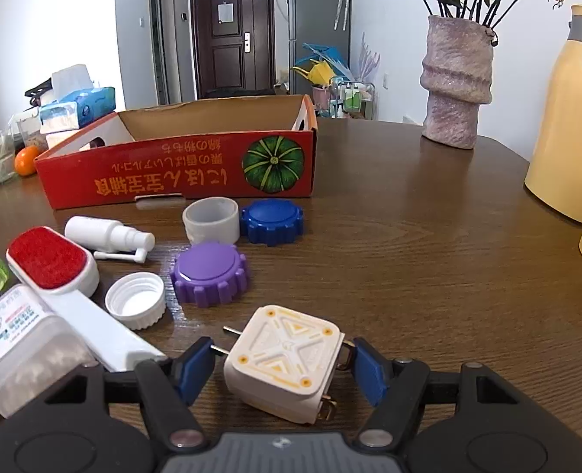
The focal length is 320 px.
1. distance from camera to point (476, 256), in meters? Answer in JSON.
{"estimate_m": 0.247}
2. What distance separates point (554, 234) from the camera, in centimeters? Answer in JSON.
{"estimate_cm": 28.6}
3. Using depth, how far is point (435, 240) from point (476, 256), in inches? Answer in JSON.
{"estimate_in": 1.6}
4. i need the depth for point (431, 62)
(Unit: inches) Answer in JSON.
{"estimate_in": 18.5}
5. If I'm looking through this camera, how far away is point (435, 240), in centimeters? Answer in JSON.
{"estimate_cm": 26.5}
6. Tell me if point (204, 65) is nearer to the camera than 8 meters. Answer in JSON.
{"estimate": true}
